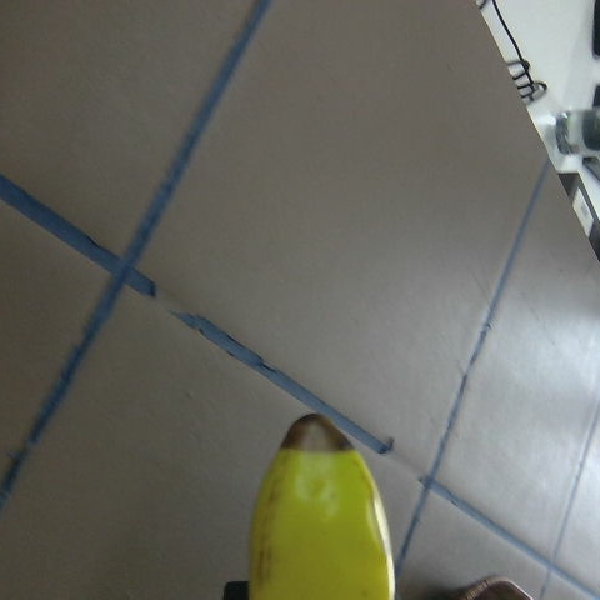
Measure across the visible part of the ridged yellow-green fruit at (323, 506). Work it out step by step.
Real size ≈ 4.2 cm
Opposite edges: (256, 506), (381, 506)
Size in pixels = 381 − 256 = 125 px
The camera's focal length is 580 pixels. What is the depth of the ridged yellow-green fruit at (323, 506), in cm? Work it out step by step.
Distance from the camera = focal length × real size / size in pixels = 580 × 4.2 / 125 = 19.5 cm
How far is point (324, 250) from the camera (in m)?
0.44
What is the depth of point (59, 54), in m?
0.29
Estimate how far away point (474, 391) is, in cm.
61.8
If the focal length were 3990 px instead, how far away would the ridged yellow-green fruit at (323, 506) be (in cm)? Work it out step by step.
Distance from the camera = focal length × real size / size in pixels = 3990 × 4.2 / 125 = 134.1 cm
